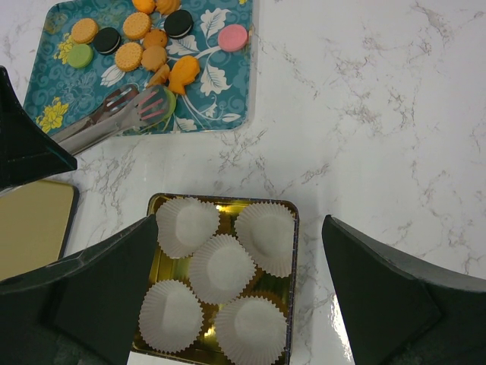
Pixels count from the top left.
> Would light from a torch held at the orange cookie at column 129, row 53 have to travel left or right across the picture to reach the pink cookie at column 233, row 36?
right
> Which side of the pink cookie at column 233, row 36, right or left from the camera's view, is farther from the orange cookie at column 129, row 53 for a hand to reach in?
right
